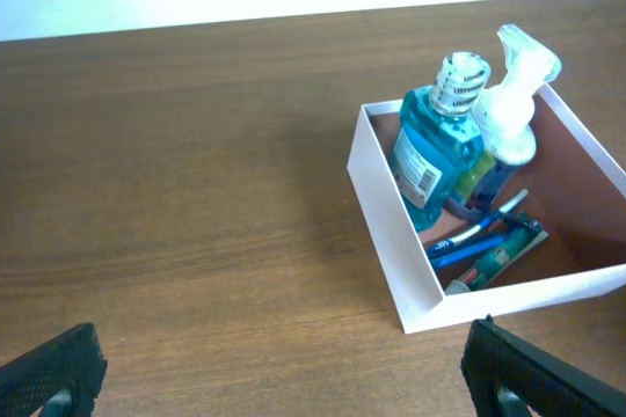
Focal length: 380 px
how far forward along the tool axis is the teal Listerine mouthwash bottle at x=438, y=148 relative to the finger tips About 0.210 m.
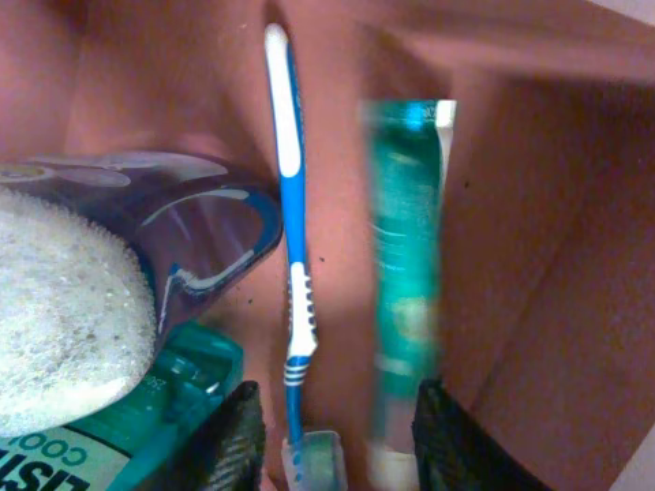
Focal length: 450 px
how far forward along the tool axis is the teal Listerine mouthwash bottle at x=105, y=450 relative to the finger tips About 0.009 m.
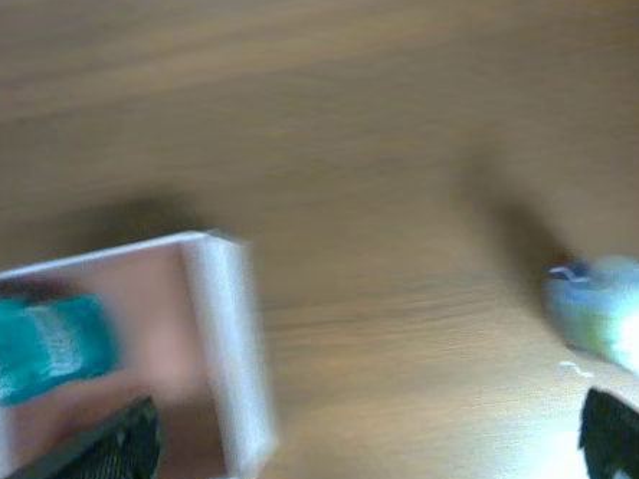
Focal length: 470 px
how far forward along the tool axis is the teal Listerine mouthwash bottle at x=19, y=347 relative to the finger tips About 0.189 m.
